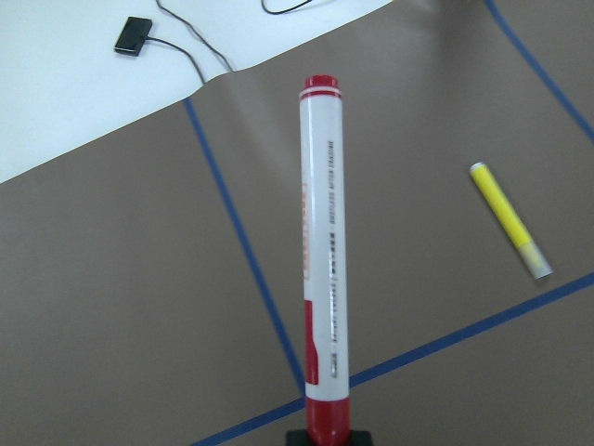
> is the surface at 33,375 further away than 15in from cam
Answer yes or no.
Yes
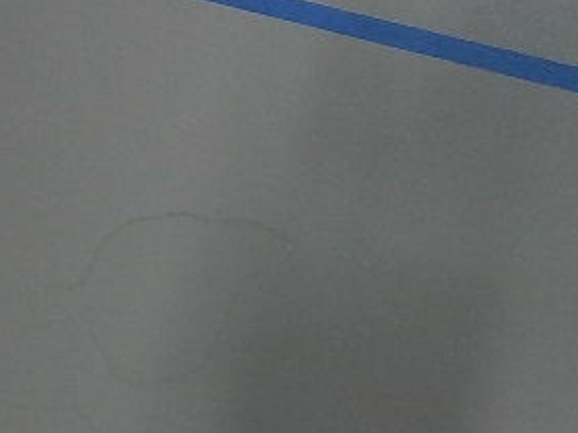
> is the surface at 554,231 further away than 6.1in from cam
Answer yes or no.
Yes
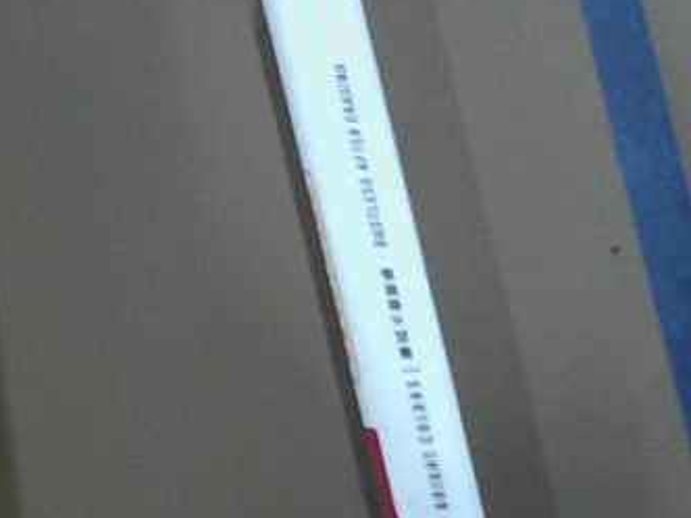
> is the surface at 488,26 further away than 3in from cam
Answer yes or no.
Yes
